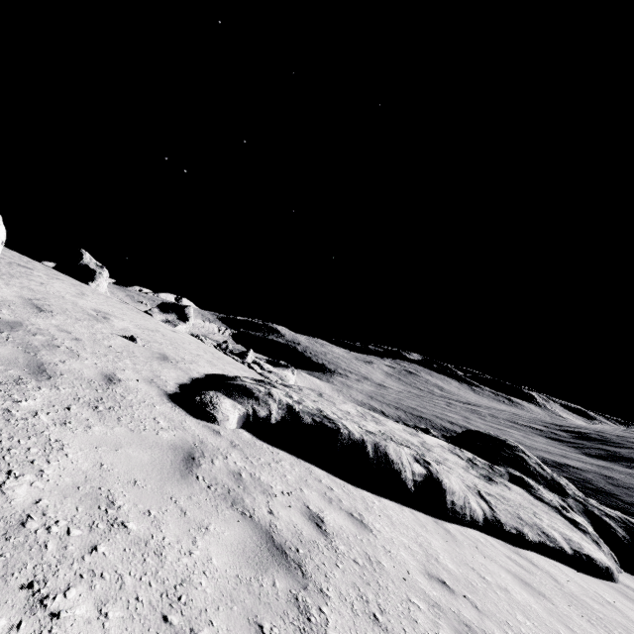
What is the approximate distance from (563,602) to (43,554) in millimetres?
8672

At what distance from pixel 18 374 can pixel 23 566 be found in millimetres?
3078

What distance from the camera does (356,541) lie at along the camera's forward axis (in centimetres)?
445

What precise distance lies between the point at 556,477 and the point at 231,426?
19.7m

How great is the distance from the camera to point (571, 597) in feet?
21.9

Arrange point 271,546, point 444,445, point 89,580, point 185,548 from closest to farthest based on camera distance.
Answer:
point 89,580 → point 185,548 → point 271,546 → point 444,445

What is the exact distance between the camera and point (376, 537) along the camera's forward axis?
4895mm

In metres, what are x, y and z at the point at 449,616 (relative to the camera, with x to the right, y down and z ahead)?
(1.60, 3.62, 3.82)

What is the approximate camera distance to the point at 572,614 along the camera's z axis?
5758mm

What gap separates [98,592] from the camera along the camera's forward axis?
207cm

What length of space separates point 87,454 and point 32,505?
0.92 m

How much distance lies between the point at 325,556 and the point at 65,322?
7663 mm

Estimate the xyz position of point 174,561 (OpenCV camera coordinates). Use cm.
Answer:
(-117, 201, 260)

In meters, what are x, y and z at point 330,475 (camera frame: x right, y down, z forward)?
(0.28, 3.27, 6.52)

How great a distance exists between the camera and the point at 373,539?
15.7ft

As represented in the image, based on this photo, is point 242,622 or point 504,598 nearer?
point 242,622

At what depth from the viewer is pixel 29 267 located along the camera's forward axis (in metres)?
13.2

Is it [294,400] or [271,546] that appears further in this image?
[294,400]

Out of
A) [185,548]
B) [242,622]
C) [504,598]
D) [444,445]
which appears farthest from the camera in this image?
[444,445]

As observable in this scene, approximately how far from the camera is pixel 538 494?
47.1ft

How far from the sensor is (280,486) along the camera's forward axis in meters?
4.91

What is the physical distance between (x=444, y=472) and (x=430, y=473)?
76cm

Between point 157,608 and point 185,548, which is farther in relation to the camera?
point 185,548
